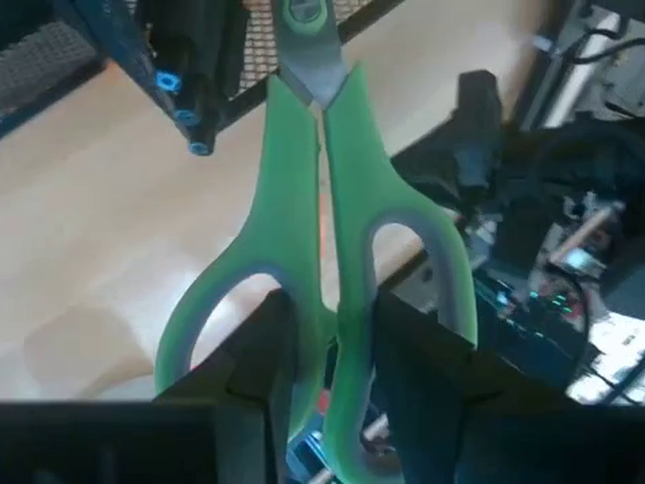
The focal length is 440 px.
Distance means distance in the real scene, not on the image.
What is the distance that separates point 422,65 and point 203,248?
0.224 metres

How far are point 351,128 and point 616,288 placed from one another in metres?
0.236

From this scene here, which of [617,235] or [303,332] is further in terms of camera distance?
[617,235]

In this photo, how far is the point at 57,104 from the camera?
172 mm

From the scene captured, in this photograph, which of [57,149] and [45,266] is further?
[45,266]

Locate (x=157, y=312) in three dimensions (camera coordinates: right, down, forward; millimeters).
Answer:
(-121, 52, 311)

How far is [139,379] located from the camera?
0.360m

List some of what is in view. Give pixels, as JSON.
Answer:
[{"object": "green-handled scissors", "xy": [315, 256]}]

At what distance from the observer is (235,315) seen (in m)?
0.413

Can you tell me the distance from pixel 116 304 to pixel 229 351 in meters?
0.238

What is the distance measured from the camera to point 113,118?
0.632 ft

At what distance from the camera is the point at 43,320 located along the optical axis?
0.243 m

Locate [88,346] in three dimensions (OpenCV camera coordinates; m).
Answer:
(-0.160, 0.071, 0.283)

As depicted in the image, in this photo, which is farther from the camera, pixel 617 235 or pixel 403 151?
pixel 403 151

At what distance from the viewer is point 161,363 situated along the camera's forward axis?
9.5 cm

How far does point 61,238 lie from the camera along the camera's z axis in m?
0.215

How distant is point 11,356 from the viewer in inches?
9.64

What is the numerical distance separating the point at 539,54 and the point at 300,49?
0.492m
